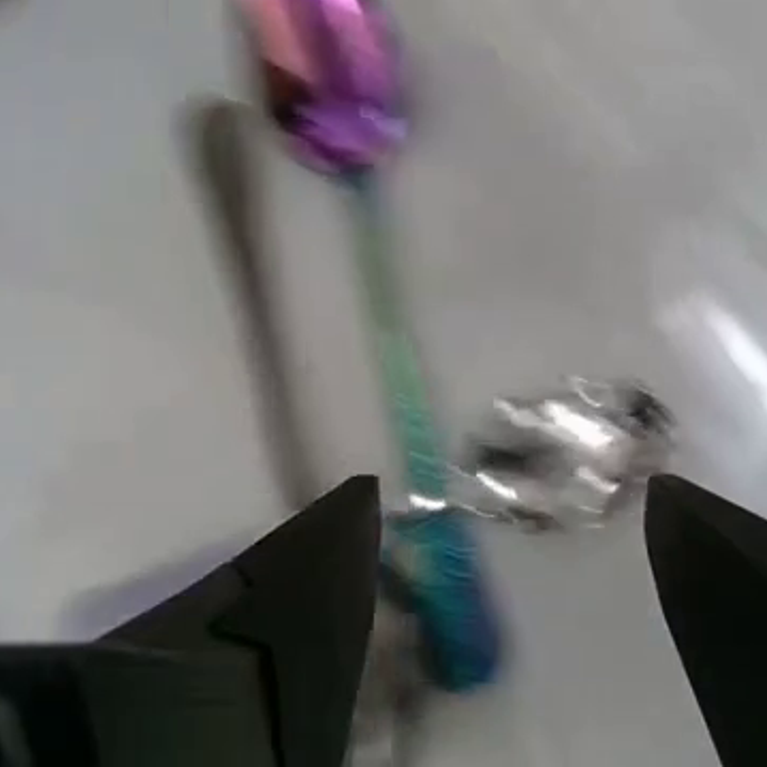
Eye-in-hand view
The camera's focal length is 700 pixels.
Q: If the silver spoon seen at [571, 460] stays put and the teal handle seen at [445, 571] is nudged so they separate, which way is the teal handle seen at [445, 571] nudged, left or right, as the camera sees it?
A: left
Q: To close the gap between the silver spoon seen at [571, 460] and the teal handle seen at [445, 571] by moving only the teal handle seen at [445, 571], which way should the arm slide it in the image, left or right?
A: right
